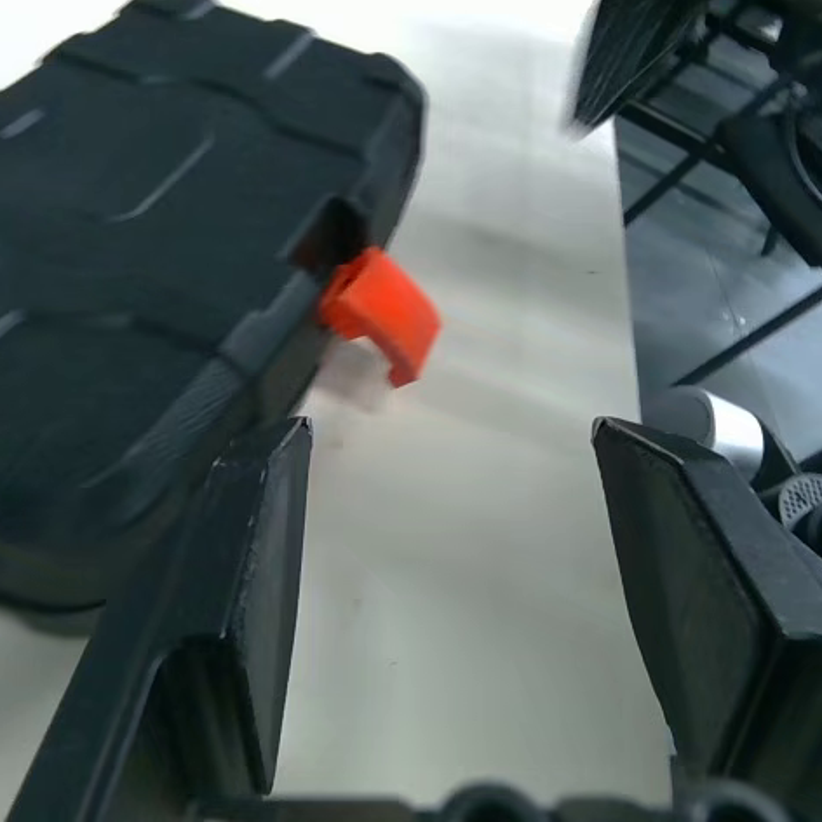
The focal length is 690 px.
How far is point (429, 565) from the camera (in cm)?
20.0
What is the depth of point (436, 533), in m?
0.207
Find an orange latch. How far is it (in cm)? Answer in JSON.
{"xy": [370, 300], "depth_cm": 19.2}
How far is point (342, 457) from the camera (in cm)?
21.6
